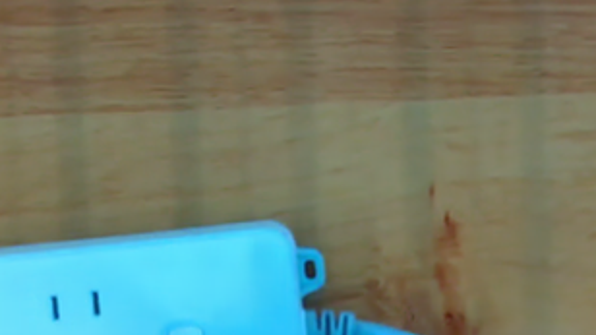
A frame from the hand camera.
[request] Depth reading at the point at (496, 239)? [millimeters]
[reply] 305 millimeters.
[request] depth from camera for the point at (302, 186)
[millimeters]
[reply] 304 millimeters.
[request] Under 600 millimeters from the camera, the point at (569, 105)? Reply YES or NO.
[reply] YES.
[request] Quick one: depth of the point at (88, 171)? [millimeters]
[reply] 304 millimeters.
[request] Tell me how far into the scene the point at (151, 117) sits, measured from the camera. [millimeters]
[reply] 303 millimeters.
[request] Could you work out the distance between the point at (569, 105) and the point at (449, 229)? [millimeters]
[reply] 60 millimeters.
